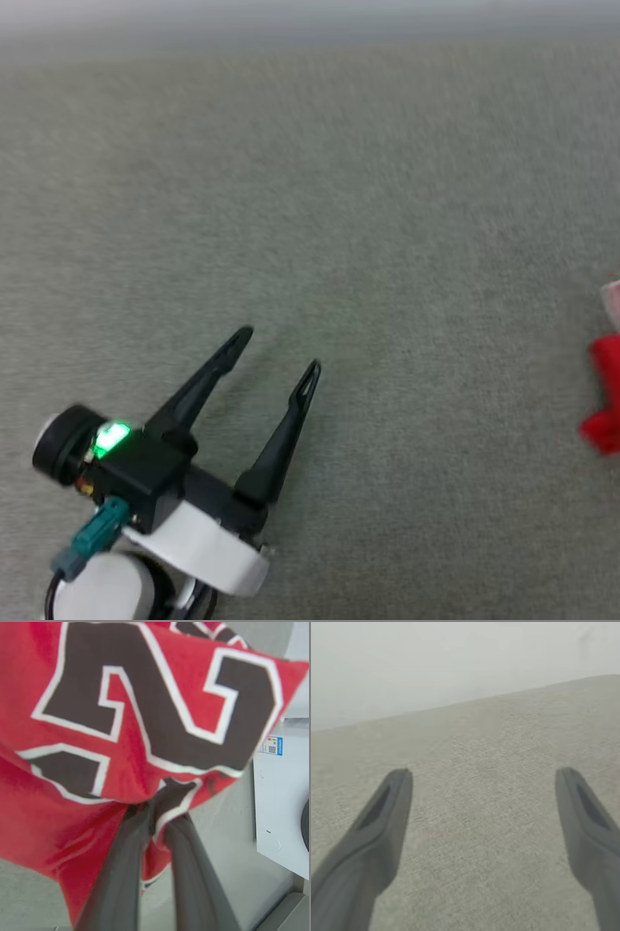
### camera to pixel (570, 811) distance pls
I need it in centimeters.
8.9

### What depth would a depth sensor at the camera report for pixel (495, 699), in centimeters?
47.2

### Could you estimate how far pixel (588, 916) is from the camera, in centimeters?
20.4

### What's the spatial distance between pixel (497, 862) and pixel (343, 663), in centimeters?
40.5

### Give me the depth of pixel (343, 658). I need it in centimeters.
51.4

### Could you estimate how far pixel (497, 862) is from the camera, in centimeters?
23.3

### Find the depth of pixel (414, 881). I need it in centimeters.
21.9

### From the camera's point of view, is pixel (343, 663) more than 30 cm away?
yes

